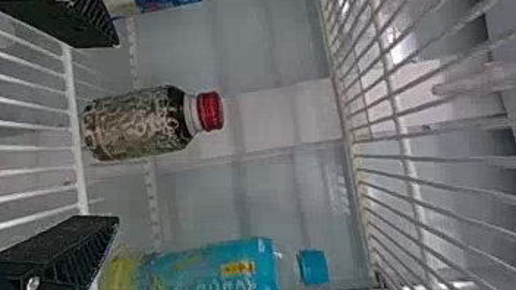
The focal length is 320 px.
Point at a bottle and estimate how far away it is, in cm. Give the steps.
Pixel: (138, 125)
Opposite edges: (83, 132), (223, 109)
Size in pixels = sqrt((223 - 83)^2 + (132 - 109)^2) = 142 px
Physical size ≈ 13.1 cm
Distance from the camera = focal length * physical size / size in pixels = 320 * 13.1 / 142 = 29.5 cm
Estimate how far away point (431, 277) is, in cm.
24.4
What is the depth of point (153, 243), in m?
0.43
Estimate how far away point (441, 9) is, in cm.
42.2
